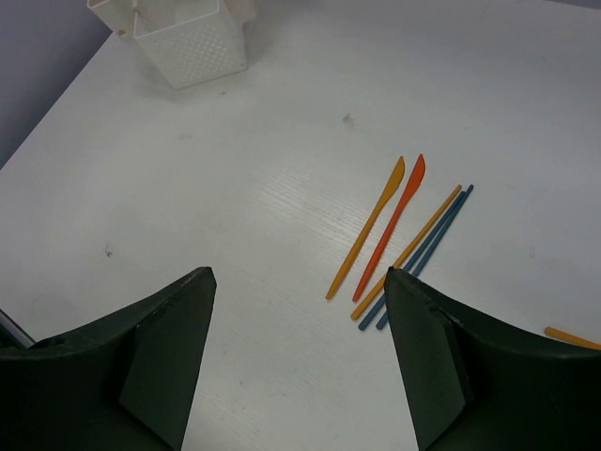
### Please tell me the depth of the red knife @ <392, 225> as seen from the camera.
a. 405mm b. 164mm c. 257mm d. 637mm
a

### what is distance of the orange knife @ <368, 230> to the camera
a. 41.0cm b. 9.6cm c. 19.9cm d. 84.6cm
a

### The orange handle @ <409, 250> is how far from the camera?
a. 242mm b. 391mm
b

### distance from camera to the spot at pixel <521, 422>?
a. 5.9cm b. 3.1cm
a

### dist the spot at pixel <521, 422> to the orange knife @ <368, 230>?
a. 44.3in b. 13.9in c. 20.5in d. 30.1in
b

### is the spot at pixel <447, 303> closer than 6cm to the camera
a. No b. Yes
a

